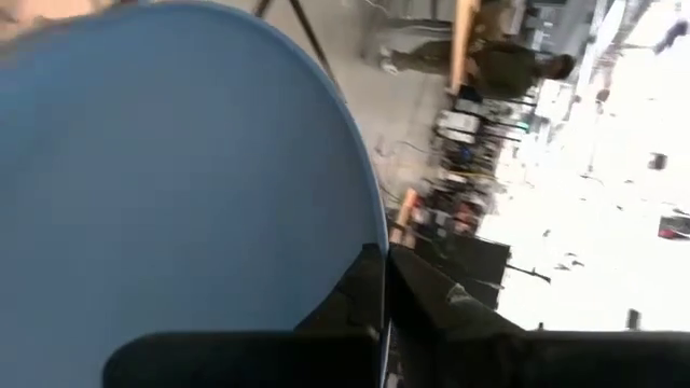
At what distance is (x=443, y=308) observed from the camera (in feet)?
0.212

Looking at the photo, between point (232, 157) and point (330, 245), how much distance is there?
5.5cm

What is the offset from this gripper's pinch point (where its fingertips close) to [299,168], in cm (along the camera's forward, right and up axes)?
(2.6, -2.9, 2.9)

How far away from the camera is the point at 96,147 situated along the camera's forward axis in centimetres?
14.9

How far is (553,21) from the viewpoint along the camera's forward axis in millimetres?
3601

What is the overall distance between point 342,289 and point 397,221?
2076mm

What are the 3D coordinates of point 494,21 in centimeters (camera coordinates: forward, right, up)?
(249.7, 106.1, 126.6)

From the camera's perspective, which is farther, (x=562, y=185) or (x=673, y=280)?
(x=562, y=185)

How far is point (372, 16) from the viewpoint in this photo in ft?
9.011

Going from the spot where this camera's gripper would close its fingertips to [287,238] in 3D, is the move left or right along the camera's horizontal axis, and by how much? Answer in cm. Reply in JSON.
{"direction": "left", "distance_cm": 3.4}

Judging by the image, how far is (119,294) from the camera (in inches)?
5.76

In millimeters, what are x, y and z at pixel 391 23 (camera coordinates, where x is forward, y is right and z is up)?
(2869, 367, 1432)

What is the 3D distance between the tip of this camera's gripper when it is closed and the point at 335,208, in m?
0.028

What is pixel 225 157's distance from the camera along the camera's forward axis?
0.143m

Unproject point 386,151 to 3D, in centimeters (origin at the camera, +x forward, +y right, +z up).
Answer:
(388.1, 43.3, 49.6)

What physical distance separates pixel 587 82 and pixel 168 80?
449.2 cm

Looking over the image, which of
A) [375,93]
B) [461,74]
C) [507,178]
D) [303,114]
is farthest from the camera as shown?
[507,178]

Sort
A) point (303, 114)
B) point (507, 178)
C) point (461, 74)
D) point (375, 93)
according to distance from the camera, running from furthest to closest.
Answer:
point (507, 178), point (375, 93), point (461, 74), point (303, 114)

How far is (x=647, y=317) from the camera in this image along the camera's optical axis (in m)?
2.652

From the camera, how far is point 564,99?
375.6 cm

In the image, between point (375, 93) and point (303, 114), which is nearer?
point (303, 114)

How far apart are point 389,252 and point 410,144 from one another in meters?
4.653

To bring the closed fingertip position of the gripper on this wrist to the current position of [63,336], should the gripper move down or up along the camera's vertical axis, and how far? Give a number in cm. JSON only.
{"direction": "down", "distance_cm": 4.0}

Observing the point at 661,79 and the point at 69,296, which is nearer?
the point at 69,296

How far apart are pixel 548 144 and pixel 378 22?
2.263 meters

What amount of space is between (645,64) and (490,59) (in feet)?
6.418

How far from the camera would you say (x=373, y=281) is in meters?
0.076
